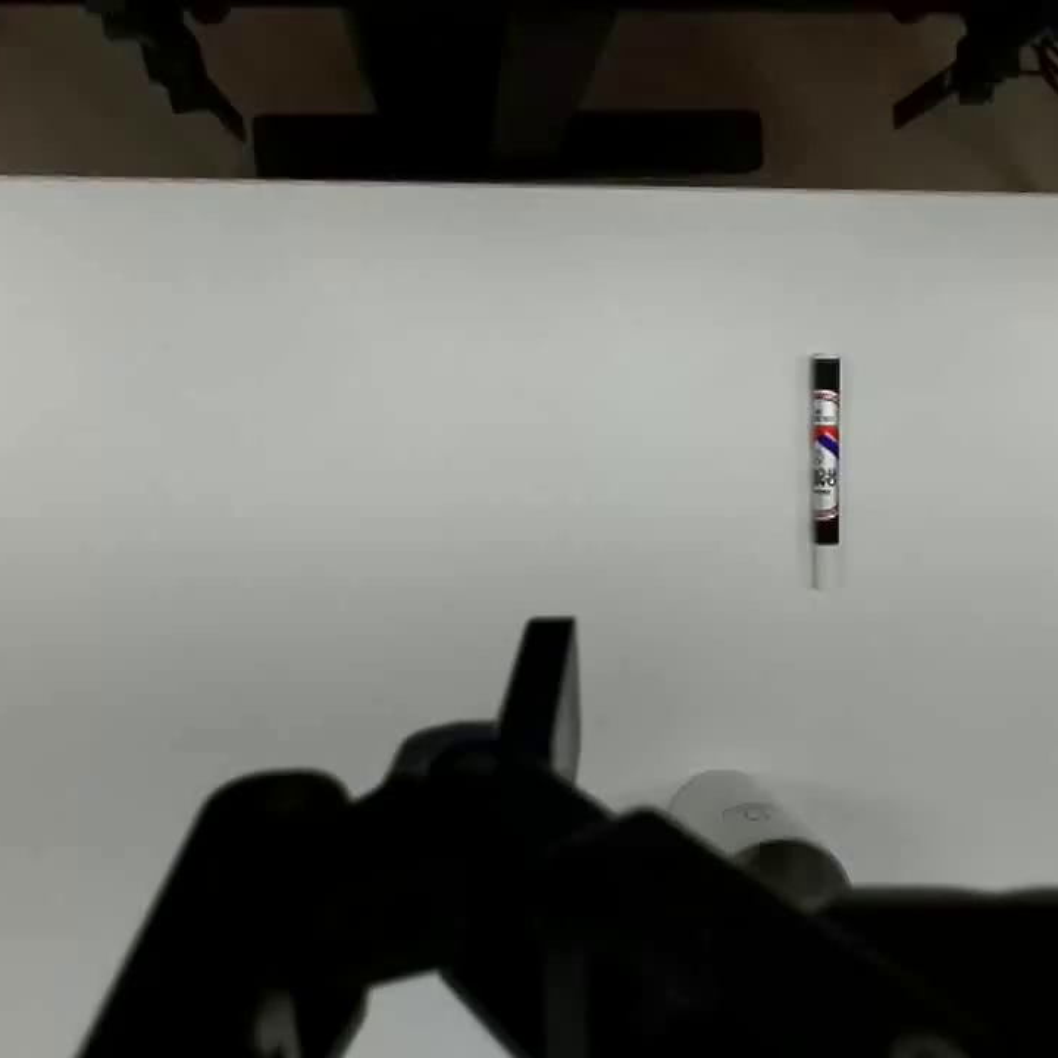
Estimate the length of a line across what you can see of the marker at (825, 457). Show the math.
True span ≈ 14.5 cm
Edges: (825, 357), (825, 588)
Span in pixels = 588 - 357 = 231 px
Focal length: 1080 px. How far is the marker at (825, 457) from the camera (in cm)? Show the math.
Distance from the camera = focal length × true span / span in pixels = 1080 × 14.5 / 231 = 67.8 cm
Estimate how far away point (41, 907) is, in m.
0.616
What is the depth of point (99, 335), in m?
0.586
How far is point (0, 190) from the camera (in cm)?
56.8
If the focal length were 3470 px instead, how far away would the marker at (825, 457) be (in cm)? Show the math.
Distance from the camera = focal length × true span / span in pixels = 3470 × 14.5 / 231 = 217.8 cm
